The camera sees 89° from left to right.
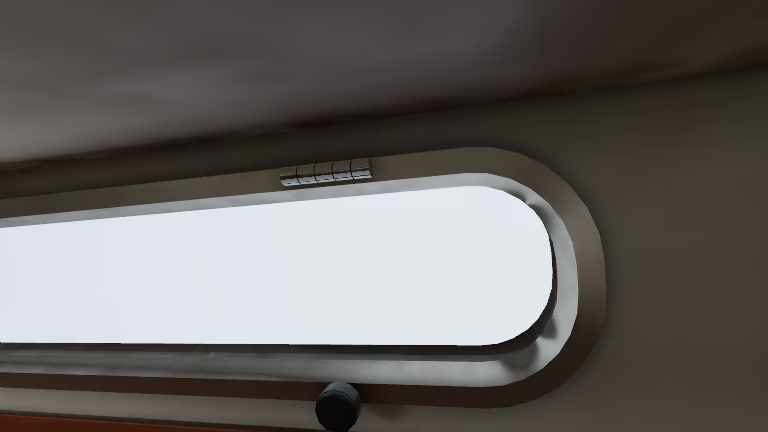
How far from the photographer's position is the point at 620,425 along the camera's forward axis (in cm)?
15.4

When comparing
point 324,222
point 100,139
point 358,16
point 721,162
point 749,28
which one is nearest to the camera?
point 358,16

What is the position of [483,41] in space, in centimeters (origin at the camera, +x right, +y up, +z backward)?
(2.3, 4.0, -9.1)

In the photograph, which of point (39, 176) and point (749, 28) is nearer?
point (749, 28)

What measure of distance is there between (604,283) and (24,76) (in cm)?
18.2

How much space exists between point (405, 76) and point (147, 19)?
2.56 inches

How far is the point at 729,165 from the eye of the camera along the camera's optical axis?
0.459ft

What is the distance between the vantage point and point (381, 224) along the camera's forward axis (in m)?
0.20

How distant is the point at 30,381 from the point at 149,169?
140mm

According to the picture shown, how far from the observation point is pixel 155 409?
20.7 centimetres

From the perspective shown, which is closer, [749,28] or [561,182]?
[749,28]

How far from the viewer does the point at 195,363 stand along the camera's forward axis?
199mm

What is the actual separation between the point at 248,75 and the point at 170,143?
0.11 metres

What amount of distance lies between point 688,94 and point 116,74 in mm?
179

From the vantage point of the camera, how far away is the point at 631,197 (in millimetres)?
148

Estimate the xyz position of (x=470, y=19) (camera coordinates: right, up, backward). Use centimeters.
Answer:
(1.7, 3.9, -7.8)

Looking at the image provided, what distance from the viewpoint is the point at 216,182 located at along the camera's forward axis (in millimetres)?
182

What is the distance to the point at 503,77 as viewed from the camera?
122 mm

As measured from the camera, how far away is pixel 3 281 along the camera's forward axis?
0.871 ft

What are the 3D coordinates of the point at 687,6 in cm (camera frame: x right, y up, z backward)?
(6.3, 4.3, -8.1)

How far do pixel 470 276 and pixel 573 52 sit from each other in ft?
0.38

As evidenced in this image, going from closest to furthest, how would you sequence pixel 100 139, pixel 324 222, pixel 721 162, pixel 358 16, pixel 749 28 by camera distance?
1. pixel 358 16
2. pixel 749 28
3. pixel 721 162
4. pixel 100 139
5. pixel 324 222

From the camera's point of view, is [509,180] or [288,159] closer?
[509,180]
